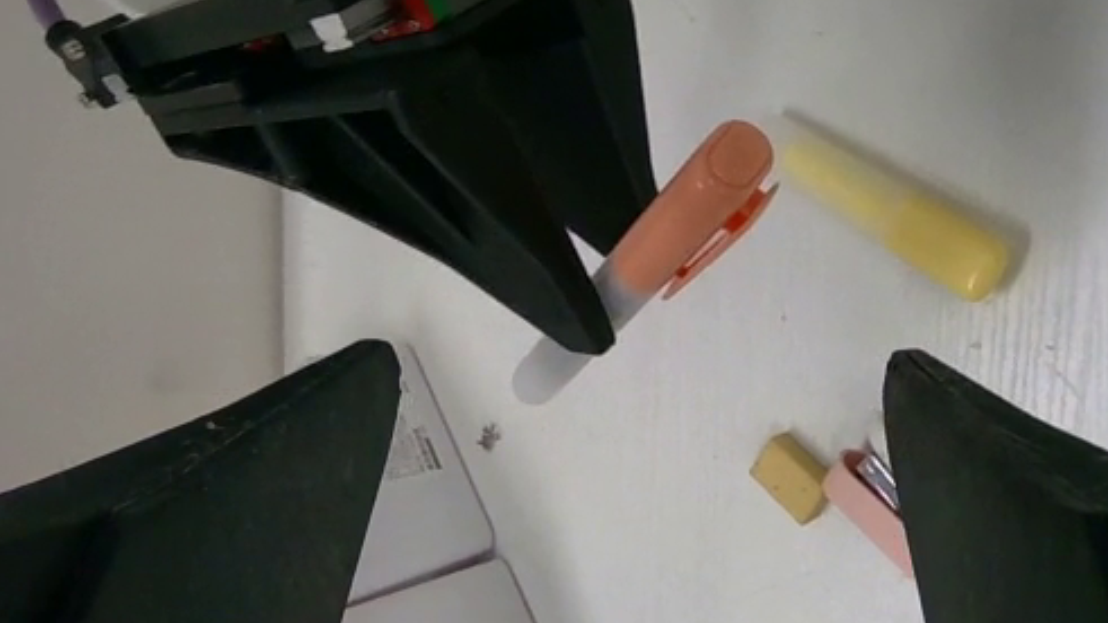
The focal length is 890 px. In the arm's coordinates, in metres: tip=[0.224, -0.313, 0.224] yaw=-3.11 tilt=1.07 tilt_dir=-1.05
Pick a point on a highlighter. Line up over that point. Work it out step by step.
Highlighter: pixel (691, 222)
Where the gripper would land: (1041, 310)
Gap right in the picture ≈ -0.010 m
Gap up in the picture ≈ 0.024 m
Picture right, in the arm's axes = (cos(yaw), sin(yaw)) = (cos(-3.11), sin(-3.11)) = (-1.000, -0.032)
Picture up, in the arm's axes = (-sin(yaw), cos(yaw)) = (0.032, -1.000)
Move = gap right × picture right + gap up × picture up = -0.010 × (-1.000, -0.032) + 0.024 × (0.032, -1.000) = (0.011, -0.024) m
Goal = tip + move = (0.224, -0.313) + (0.011, -0.024) = (0.235, -0.337) m
Distance to move = √(0.011² + (-0.024)²) = 0.026 m
Lined up before moving (within 0.02 m)? 0.026 ≥ 0.02, so no
